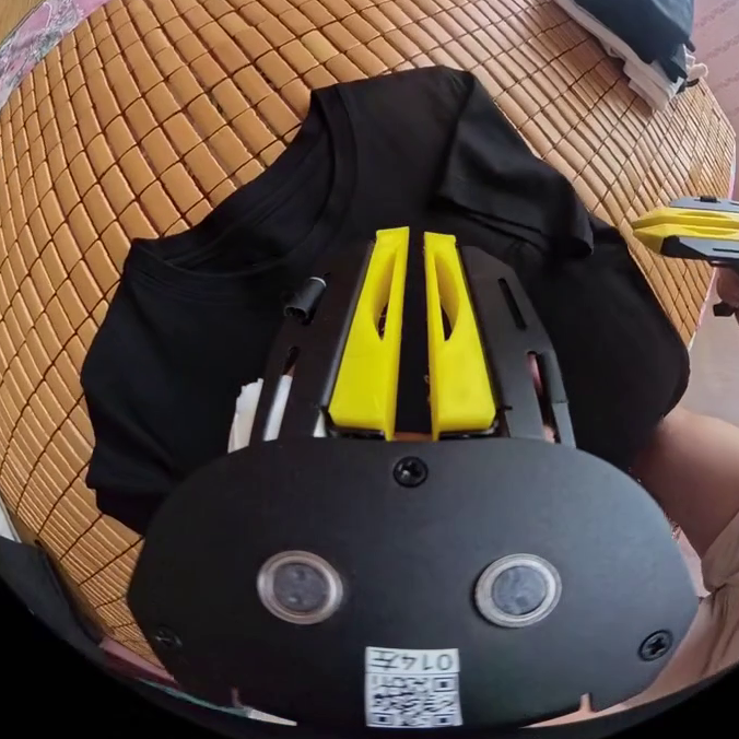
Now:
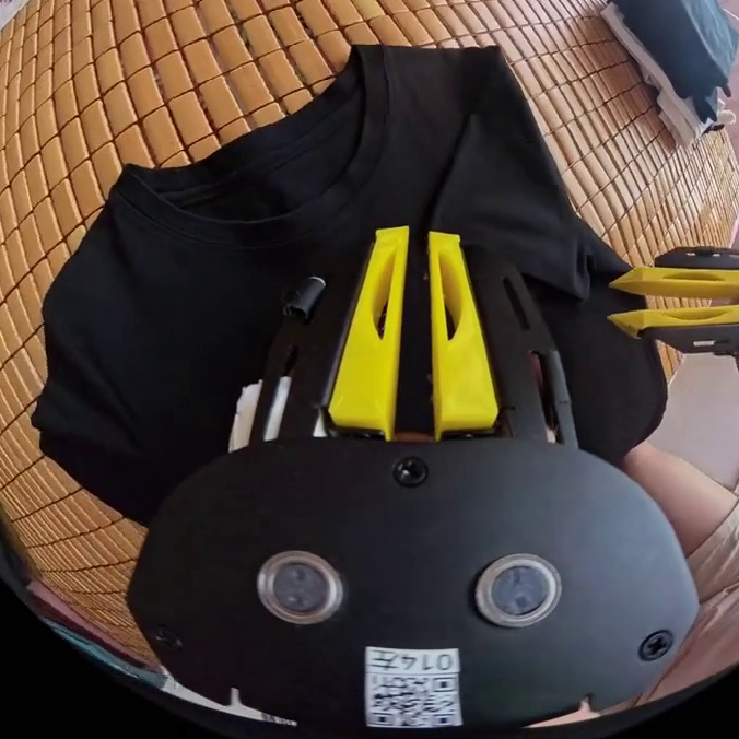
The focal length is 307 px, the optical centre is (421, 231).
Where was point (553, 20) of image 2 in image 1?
[504, 17]
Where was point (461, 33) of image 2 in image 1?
[414, 53]
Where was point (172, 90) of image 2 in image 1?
[160, 164]
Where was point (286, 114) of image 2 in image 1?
[265, 167]
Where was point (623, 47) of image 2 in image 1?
[580, 26]
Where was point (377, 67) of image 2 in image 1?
[337, 106]
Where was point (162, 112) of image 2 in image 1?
[156, 186]
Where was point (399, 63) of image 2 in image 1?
[358, 98]
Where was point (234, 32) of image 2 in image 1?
[205, 100]
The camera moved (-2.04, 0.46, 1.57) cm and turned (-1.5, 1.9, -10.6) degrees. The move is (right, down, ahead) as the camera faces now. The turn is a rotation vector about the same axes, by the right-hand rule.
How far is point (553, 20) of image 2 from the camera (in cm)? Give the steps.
In image 1: (504, 17)
Lens distortion: too large to triangulate
Depth by eye ≈ 30.1 cm
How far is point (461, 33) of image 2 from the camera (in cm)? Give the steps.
In image 1: (414, 53)
Lens distortion: too large to triangulate
Depth by eye ≈ 24.3 cm
